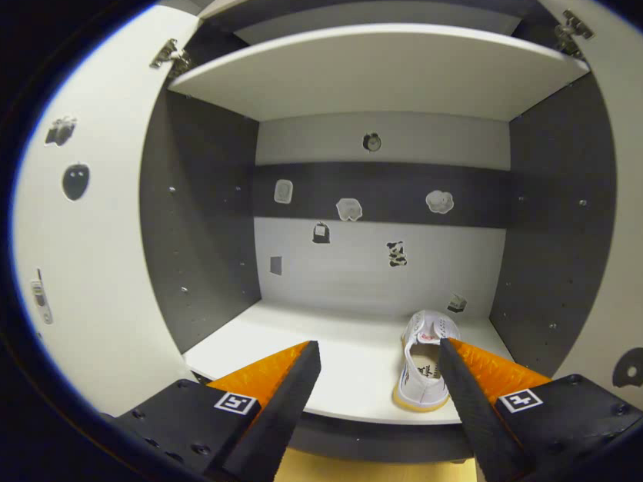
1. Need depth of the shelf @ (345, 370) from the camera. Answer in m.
0.304 m
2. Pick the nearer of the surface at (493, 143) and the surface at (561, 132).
The surface at (561, 132)
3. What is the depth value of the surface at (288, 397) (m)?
0.090 m
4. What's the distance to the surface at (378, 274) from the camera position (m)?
0.461 m
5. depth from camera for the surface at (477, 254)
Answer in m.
0.387 m
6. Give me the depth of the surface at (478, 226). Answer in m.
0.378 m
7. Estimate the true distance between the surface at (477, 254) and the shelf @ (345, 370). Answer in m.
0.327 m
